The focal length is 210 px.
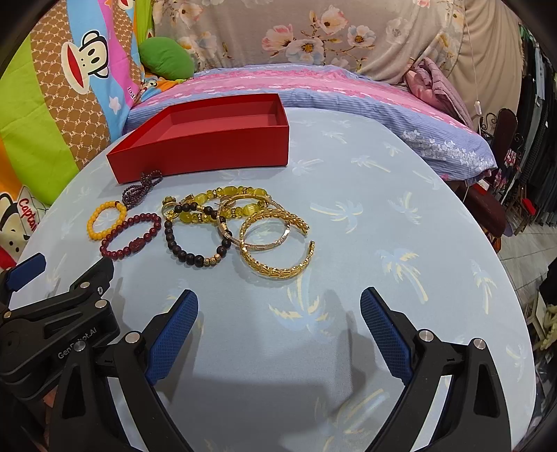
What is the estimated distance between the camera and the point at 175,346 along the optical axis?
0.264ft

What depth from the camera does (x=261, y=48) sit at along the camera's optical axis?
34.38 inches

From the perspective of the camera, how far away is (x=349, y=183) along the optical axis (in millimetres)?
225

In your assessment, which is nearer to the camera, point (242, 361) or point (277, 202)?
point (242, 361)

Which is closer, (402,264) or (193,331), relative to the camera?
(193,331)

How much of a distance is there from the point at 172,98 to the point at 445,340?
728 mm

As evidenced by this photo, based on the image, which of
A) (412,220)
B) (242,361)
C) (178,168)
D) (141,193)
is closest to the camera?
(242,361)

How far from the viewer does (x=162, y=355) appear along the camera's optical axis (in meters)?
0.07

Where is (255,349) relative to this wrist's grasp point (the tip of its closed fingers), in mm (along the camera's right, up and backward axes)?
(-15, -32, 16)

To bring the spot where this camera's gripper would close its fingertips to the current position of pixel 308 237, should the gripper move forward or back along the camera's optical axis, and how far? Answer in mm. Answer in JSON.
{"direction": "forward", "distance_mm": 44}

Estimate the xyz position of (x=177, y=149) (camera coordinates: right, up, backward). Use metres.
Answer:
(-0.116, 0.096, -0.213)

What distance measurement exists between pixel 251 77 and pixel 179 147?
689 millimetres

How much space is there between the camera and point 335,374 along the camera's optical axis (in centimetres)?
10.2

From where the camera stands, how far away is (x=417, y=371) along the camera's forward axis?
0.161 feet

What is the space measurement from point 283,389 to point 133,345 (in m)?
0.08

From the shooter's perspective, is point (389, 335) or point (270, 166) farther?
point (270, 166)

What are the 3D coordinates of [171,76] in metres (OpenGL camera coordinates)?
(-0.493, 0.721, -0.698)

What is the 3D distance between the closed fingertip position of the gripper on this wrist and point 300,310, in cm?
1.7

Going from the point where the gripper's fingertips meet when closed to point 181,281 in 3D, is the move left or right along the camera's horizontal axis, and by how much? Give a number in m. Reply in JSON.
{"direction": "left", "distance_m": 0.073}

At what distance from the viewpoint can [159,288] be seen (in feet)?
0.46

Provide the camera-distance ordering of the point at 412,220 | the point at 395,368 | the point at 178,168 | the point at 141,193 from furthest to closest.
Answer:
the point at 178,168 → the point at 141,193 → the point at 412,220 → the point at 395,368

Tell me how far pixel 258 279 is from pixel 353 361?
0.274 feet

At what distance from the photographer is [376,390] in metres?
0.09

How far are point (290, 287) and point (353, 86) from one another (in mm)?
850

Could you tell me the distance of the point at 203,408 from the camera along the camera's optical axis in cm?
8.6

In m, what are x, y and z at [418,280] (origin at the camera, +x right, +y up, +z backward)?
(0.109, -0.037, -0.142)
